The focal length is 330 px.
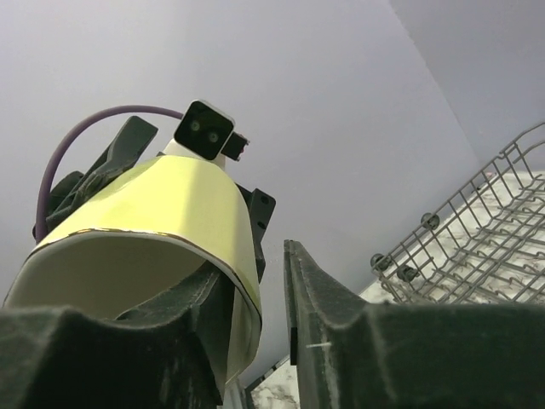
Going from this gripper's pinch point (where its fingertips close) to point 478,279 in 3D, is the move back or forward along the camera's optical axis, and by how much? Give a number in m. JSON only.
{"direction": "forward", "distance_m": 0.367}

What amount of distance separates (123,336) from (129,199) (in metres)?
0.08

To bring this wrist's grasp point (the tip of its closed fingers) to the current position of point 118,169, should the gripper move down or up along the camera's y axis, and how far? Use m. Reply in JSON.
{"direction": "up", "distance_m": 0.040}

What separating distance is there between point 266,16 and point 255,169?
0.29 m

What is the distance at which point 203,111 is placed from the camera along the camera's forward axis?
0.912ft

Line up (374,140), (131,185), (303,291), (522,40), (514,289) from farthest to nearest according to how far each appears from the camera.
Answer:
(374,140) > (522,40) > (514,289) > (131,185) > (303,291)

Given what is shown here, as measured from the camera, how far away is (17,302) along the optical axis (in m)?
0.10

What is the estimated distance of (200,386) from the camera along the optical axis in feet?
0.28

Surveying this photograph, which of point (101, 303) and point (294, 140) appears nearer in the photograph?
point (101, 303)

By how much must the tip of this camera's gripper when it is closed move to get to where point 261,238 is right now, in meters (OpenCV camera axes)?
(-0.004, 0.001, 0.076)

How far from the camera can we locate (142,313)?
0.08 metres

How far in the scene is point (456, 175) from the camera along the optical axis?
77.3 centimetres

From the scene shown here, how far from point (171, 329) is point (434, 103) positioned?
2.684 ft

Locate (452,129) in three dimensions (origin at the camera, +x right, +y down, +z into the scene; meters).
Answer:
(0.407, -0.177, 0.760)

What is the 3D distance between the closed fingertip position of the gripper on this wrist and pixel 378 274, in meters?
0.47

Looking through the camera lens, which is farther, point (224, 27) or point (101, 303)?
point (224, 27)

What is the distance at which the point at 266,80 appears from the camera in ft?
2.13

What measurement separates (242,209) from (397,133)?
656 millimetres

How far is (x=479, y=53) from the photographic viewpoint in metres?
0.61

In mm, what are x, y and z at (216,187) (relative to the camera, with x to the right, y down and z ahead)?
(-26, -9, 151)

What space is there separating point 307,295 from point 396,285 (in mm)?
604

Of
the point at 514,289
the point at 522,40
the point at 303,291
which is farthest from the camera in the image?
the point at 522,40

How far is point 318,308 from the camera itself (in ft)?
0.25

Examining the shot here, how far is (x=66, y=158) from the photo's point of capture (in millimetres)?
578

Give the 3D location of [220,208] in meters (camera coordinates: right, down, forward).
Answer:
(-0.022, 0.001, 0.134)

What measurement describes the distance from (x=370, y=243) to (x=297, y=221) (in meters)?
0.18
